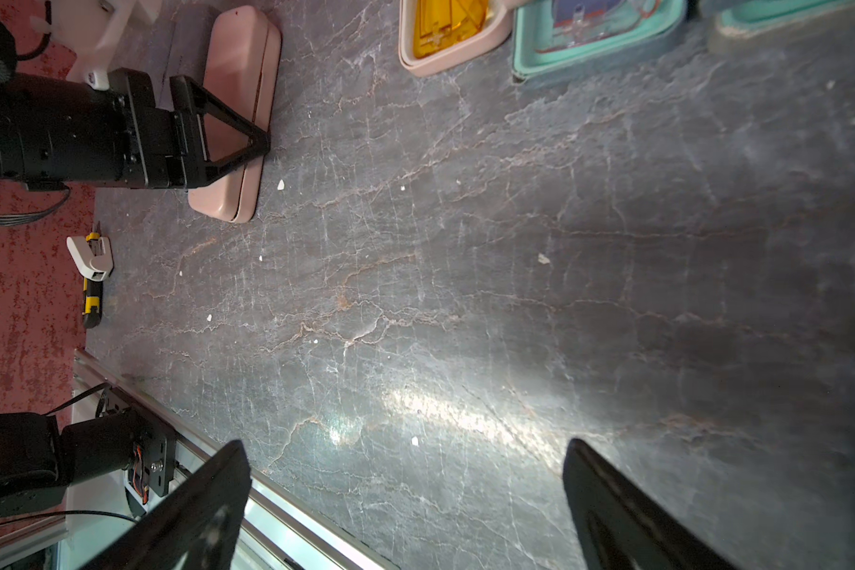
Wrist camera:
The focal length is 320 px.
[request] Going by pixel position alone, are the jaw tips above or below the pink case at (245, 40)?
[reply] below
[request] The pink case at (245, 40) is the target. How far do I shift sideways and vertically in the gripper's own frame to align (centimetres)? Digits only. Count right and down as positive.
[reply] -13.1, -13.4
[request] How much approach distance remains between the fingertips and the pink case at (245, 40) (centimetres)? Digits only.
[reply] 25.0
